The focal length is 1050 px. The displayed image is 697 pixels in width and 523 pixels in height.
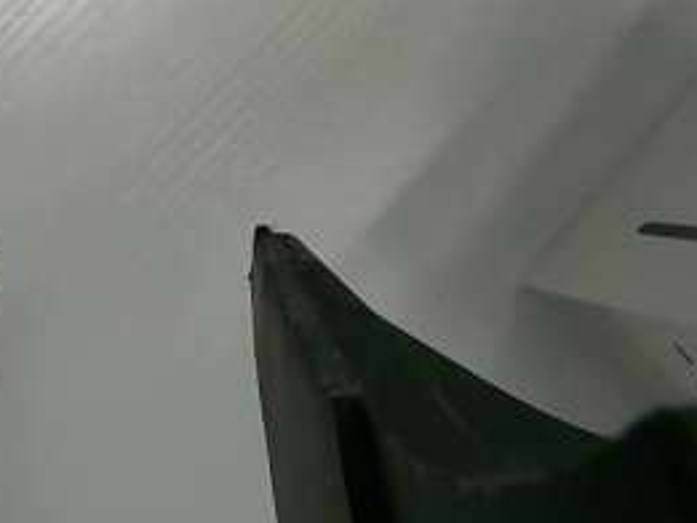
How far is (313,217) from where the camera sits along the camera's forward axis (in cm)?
35.4

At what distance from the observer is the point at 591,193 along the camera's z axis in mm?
395

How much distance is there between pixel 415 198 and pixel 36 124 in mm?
132

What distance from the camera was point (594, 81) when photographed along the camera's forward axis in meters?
0.391

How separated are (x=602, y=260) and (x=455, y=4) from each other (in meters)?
0.098

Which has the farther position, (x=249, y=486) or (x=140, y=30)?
(x=249, y=486)

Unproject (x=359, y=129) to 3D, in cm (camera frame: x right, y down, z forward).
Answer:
(0.3, -4.5, 35.7)

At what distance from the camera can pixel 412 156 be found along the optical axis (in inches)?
14.41

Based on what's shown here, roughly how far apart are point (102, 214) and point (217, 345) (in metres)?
0.058

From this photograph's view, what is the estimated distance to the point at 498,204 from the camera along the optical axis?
1.250ft

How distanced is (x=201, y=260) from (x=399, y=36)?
4.02 inches

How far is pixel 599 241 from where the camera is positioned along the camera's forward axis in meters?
0.373

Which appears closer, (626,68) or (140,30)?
(140,30)

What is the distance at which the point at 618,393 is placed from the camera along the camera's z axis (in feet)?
1.341

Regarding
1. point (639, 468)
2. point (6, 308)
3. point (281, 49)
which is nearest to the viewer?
point (639, 468)

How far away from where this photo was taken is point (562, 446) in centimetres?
7.8

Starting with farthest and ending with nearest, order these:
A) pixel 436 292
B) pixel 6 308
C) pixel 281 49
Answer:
pixel 436 292 → pixel 281 49 → pixel 6 308

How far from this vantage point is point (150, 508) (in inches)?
13.55

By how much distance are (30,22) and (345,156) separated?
114 millimetres

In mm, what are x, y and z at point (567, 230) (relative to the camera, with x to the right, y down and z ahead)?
(76, -12, 390)

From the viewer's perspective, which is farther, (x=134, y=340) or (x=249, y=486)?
(x=249, y=486)

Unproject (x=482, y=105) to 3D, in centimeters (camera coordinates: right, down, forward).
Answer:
(4.6, -5.5, 37.4)
